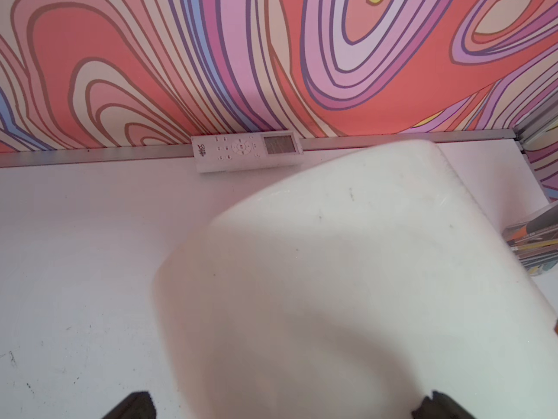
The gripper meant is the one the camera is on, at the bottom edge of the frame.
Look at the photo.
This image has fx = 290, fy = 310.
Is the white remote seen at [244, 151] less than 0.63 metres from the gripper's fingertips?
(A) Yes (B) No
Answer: (A)
